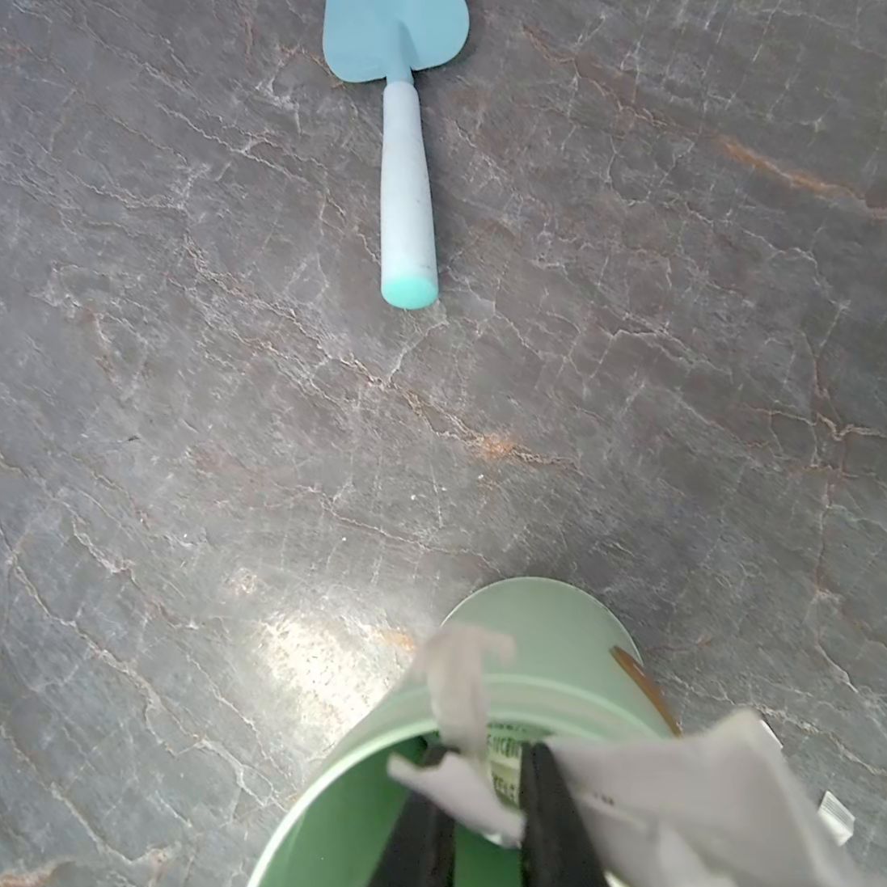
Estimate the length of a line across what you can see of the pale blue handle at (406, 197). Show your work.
True size ≈ 10.9 cm
Edges: (403, 78), (410, 309)
Size in the image = sqrt((410 - 403)^2 + (309 - 78)^2) = 231 px
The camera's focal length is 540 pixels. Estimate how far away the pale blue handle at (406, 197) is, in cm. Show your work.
Depth = focal length * true size / size in the image = 540 * 10.9 / 231 = 25.5 cm
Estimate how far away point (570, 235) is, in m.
0.257
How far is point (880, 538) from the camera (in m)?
0.234
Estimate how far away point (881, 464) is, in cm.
23.5
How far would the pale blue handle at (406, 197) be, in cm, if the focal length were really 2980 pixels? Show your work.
Depth = focal length * true size / size in the image = 2980 * 10.9 / 231 = 140.6 cm
